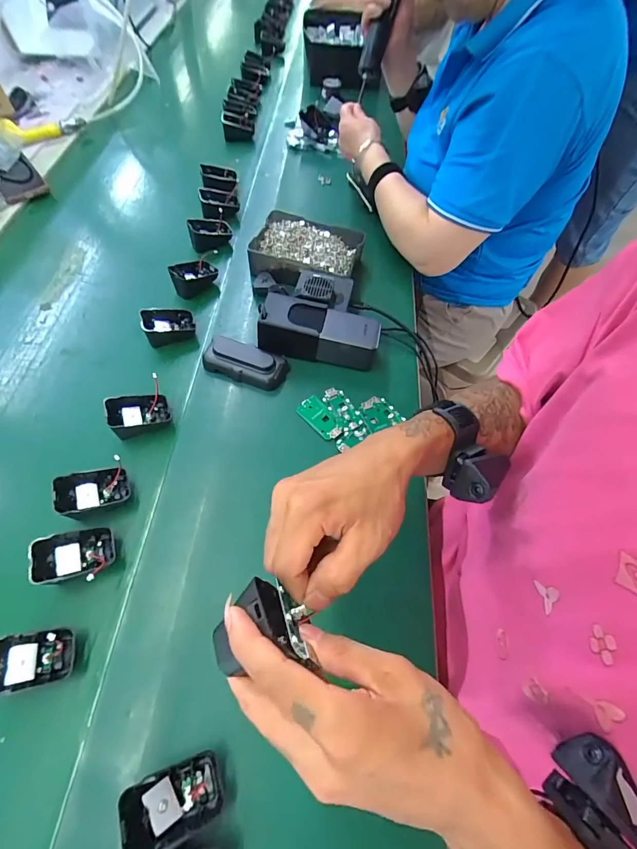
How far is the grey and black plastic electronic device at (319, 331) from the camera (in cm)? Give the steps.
Edges: (258, 319), (377, 349)
Actual size ≈ 16.6 cm
Size in the image = √((377 - 258)² + (349 - 319)²) = 123 px
Focal length ≈ 390 px
Depth = focal length × actual size / size in the image = 390 × 16.6 / 123 = 52.6 cm
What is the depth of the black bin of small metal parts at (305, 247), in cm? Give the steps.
Edges: (251, 240), (355, 267)
Actual size ≈ 17.0 cm
Size in the image = √((355 - 251)² + (267 - 240)²) = 107 px
Depth = focal length × actual size / size in the image = 390 × 17.0 / 107 = 62.0 cm
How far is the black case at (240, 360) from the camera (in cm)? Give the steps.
Edges: (204, 351), (286, 378)
Actual size ≈ 11.3 cm
Size in the image = √((286 - 204)² + (378 - 351)²) = 86 px
Depth = focal length × actual size / size in the image = 390 × 11.3 / 86 = 51.2 cm
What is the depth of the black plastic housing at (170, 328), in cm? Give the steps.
Edges: (141, 328), (195, 328)
Actual size ≈ 7.5 cm
Size in the image = 195 - 141 = 54 px
Depth = focal length × actual size / size in the image = 390 × 7.5 / 54 = 54.2 cm
